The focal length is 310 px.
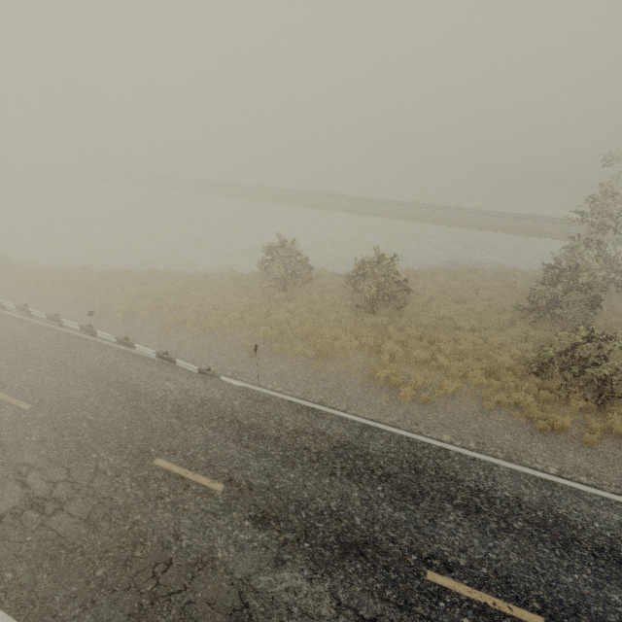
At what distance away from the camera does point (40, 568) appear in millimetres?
6742

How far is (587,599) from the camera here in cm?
649

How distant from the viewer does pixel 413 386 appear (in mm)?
11859

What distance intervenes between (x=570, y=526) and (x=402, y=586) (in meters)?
4.68

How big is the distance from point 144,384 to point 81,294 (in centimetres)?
952

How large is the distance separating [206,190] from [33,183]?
2763 cm

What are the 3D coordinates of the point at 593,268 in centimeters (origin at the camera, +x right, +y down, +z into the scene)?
(1281, -192, 1411)

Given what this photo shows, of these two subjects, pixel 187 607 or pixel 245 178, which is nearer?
pixel 187 607

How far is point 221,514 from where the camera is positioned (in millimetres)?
7676

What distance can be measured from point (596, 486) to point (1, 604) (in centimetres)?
1457

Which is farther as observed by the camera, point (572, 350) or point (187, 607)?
point (572, 350)

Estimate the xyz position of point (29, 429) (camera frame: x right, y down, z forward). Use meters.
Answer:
(-8.67, 3.64, 9.59)

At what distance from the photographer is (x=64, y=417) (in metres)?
9.98

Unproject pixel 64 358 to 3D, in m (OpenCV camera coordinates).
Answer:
(-9.87, 1.89, 12.46)

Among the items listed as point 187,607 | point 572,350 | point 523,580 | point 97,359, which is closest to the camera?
point 187,607

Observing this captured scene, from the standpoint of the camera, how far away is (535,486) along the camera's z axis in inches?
338

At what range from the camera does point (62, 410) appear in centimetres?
1021

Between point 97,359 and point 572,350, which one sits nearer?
point 572,350

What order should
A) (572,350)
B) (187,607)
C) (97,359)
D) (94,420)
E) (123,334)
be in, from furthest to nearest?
(123,334) → (97,359) → (572,350) → (94,420) → (187,607)

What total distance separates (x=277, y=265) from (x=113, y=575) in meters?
13.2
